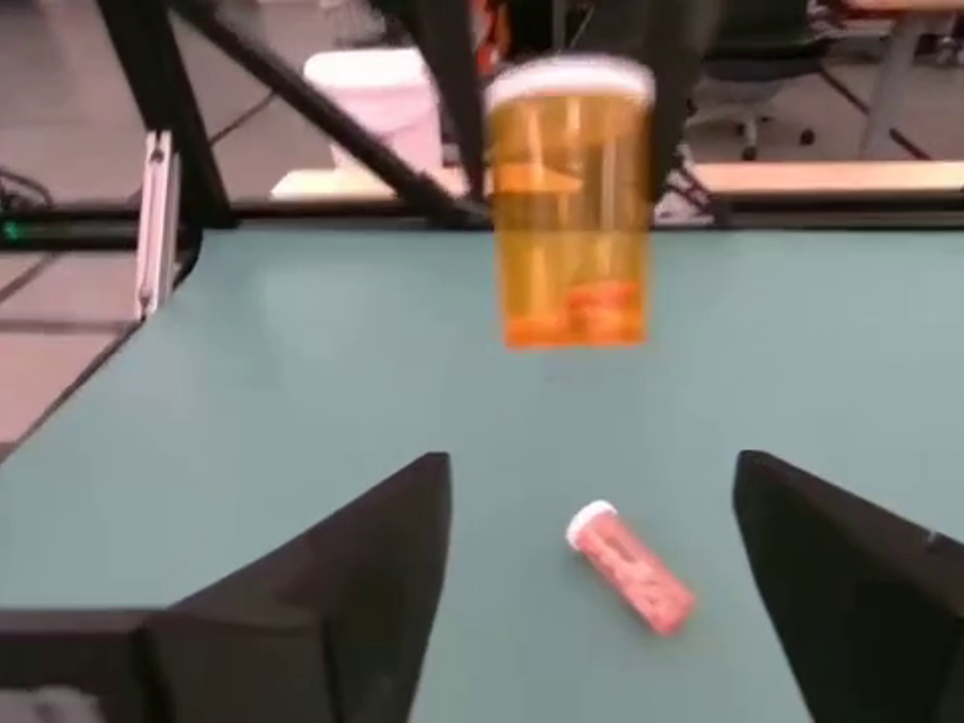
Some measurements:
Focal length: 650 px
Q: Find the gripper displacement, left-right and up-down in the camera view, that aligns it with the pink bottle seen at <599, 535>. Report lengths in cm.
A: 2.2 cm right, then 12.3 cm down.
